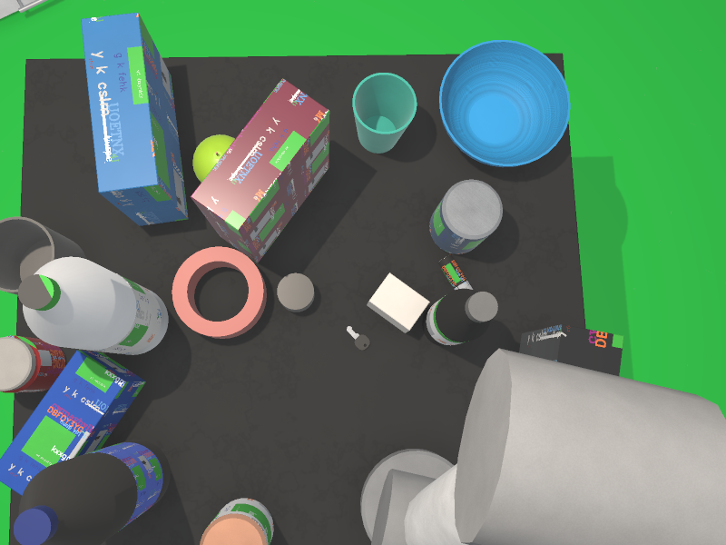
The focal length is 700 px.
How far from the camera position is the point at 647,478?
330mm

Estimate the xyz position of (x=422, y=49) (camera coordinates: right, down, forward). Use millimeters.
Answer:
(150, -561, 1762)

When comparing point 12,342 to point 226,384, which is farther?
point 226,384

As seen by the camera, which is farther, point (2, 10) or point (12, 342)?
point (2, 10)

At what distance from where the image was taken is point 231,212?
724mm

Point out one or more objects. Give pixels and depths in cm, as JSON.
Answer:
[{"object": "bottle", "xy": [459, 317], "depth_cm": 74.8}, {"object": "can", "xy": [466, 216], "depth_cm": 83.8}, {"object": "box", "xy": [71, 417], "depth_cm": 79.4}]

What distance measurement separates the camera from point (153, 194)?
79.8 cm

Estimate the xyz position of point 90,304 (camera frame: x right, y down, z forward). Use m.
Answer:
(-0.254, 0.030, 0.652)

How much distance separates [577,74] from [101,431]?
56.98 inches

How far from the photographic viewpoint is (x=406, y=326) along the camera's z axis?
2.859 ft

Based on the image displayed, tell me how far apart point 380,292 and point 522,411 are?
545 millimetres

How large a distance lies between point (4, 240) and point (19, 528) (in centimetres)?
39.9

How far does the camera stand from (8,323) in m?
1.608

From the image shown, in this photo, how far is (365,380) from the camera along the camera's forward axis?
91.2 centimetres

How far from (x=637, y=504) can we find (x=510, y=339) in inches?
23.86

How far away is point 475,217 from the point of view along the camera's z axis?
2.750 ft

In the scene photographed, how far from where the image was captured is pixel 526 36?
5.845ft
